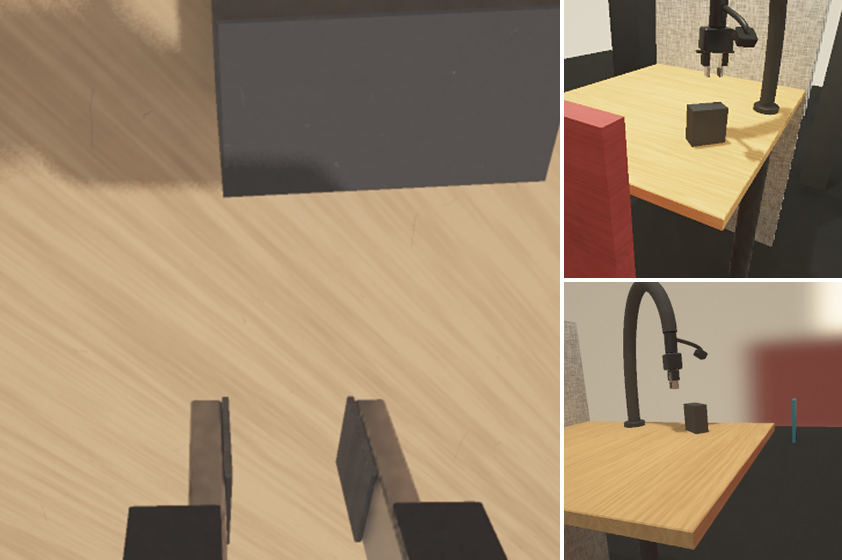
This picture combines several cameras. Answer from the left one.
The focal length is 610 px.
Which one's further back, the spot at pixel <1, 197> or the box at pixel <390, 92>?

The spot at pixel <1, 197> is the farther one.

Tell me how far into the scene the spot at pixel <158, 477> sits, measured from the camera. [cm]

It's roughly 38.8 cm from the lens.

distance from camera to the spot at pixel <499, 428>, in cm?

About 39.5 cm.

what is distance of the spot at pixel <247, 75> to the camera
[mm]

It's about 161 mm away.

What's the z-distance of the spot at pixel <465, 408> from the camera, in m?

It's roughly 0.382 m from the lens.

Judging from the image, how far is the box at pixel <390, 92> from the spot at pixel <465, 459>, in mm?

Roughly 304 mm.

